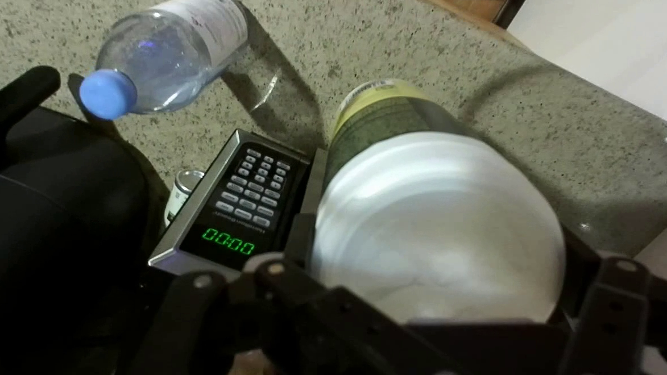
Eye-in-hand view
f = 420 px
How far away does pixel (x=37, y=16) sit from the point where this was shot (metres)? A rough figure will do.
0.52 metres from the camera.
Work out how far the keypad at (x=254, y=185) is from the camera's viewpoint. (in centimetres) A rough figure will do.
Its depth is about 45 centimetres.
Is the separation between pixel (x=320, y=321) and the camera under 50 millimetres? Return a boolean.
False
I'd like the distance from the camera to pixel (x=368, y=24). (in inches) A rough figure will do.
Somewhere near 19 inches.
